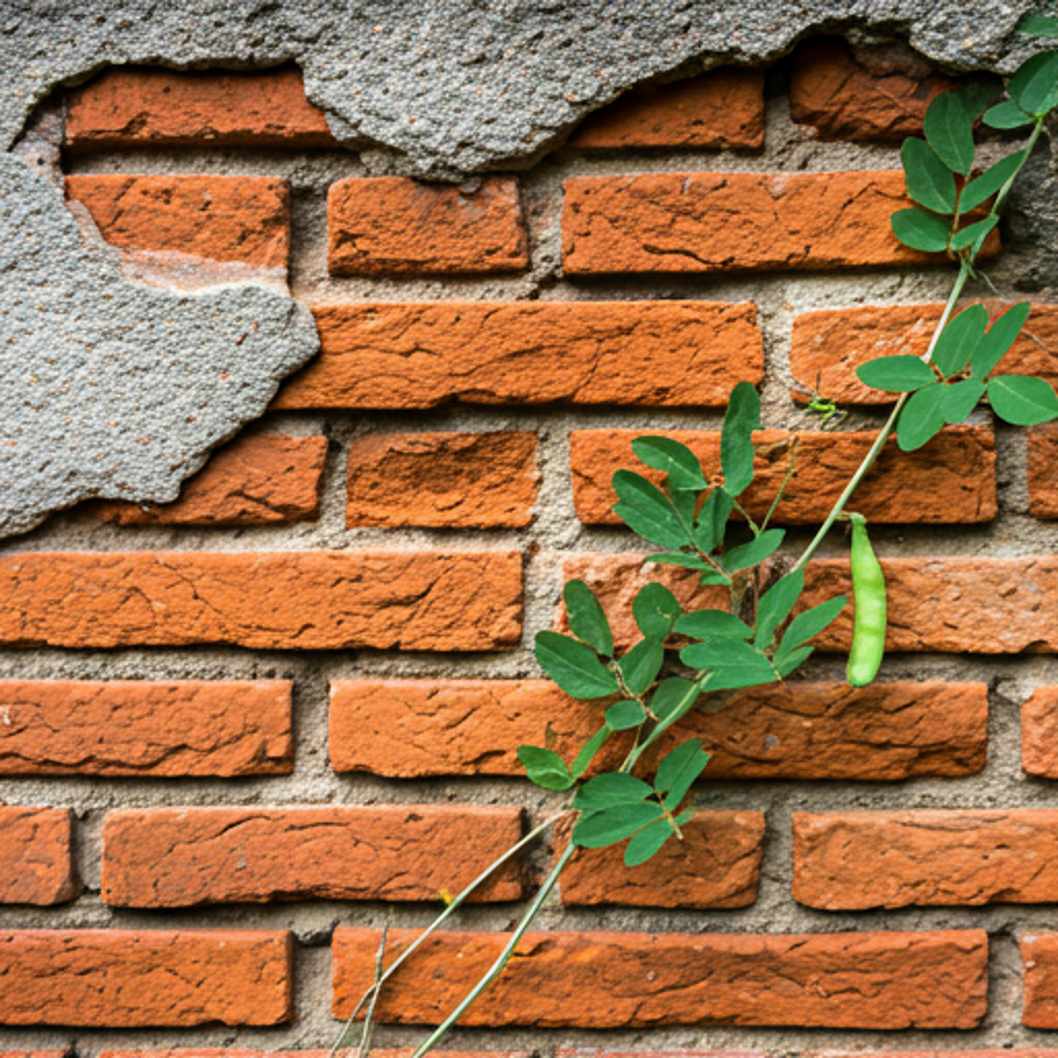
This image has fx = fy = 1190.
Judging from the image, the green seed pod at pixel <866, 608> is about 9 cm long.
From the lens, the green seed pod at pixel <866, 608> is about 63 cm away.
